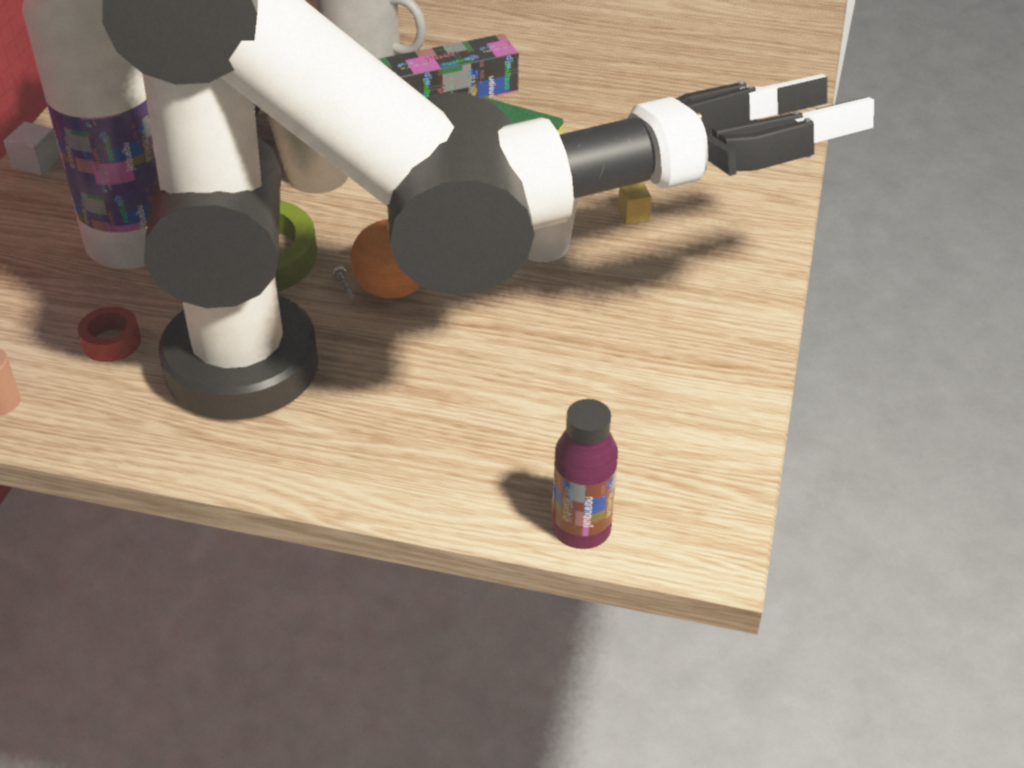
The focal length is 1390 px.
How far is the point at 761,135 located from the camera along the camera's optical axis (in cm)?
93.0

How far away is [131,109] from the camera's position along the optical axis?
111.8 centimetres

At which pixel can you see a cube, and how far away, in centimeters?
[32, 148], 129.2 centimeters

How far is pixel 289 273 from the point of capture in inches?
46.86

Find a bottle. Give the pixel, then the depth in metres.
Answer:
[584,476], 0.941 metres

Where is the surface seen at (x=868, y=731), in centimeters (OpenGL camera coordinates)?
(44.8, -43.7, -175.1)

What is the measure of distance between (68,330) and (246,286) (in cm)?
23.7

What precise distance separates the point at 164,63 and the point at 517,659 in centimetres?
112.9

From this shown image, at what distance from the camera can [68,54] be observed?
3.505 feet

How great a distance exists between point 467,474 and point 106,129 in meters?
0.406

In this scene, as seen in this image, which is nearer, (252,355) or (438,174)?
(438,174)

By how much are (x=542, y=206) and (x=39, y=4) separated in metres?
0.435

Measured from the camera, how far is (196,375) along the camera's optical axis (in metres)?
1.070

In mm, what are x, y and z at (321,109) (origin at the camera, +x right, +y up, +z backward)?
(-121, 174, -882)

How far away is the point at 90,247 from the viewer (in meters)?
1.214

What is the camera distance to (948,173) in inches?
102.84

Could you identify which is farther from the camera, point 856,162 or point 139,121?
point 856,162

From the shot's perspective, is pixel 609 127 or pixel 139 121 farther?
pixel 139 121

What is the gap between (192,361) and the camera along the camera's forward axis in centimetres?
108.1
